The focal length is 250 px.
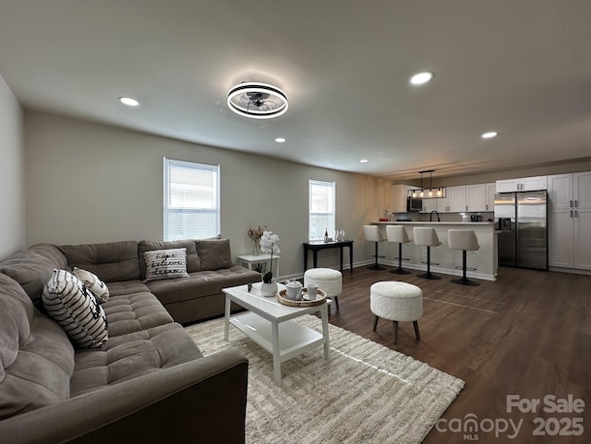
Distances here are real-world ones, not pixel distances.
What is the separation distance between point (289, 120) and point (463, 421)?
3.01 m

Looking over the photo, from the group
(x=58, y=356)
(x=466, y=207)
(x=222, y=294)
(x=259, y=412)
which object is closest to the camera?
(x=58, y=356)

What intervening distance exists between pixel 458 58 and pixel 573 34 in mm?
604

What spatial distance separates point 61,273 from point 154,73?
62.9 inches

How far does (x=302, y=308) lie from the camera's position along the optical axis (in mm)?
2036

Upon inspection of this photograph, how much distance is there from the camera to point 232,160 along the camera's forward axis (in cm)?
419

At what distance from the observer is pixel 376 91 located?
224 centimetres

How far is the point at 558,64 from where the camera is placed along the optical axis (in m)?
1.81

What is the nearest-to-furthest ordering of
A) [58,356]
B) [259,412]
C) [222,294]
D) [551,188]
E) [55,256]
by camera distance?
[58,356]
[259,412]
[55,256]
[222,294]
[551,188]

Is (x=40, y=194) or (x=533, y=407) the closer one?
(x=533, y=407)

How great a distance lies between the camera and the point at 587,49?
5.39 feet

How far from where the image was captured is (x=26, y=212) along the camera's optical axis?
2.71 meters

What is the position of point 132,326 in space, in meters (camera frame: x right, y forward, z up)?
(-1.19, 1.83, -0.76)

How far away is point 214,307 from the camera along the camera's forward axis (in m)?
3.00

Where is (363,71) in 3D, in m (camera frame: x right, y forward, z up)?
(0.53, 1.92, 1.18)

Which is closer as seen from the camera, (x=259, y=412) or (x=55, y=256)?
(x=259, y=412)

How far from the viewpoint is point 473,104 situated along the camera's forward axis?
2485 mm

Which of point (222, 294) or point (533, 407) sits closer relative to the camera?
point (533, 407)

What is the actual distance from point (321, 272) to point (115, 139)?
3163 millimetres

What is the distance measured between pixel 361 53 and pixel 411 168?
4570mm

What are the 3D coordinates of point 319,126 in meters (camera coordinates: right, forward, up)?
(0.31, 3.10, 1.20)

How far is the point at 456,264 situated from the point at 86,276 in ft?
19.9

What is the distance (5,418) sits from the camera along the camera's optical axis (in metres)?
0.73
